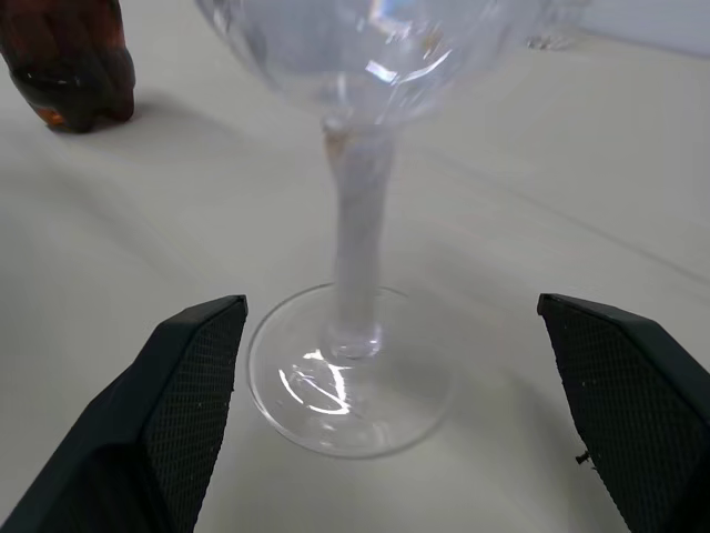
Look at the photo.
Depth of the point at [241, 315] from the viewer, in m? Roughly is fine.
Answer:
0.10 m
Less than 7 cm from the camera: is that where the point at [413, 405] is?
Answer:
No
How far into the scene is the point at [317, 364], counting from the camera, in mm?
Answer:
162 mm
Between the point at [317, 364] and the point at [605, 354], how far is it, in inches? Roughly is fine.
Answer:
4 in
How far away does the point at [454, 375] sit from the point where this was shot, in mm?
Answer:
158 mm
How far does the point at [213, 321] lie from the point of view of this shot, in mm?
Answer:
81 mm
